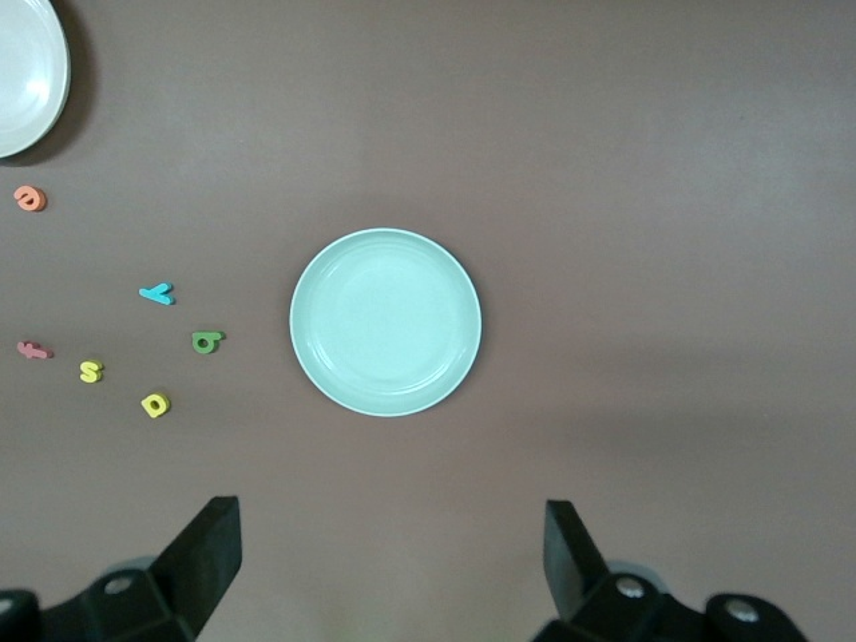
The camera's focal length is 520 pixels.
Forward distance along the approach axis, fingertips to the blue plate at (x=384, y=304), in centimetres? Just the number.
39.3
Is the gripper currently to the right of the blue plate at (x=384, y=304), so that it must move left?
Yes.
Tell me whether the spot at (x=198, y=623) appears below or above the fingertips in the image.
Below.
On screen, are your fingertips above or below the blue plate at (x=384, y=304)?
Below.
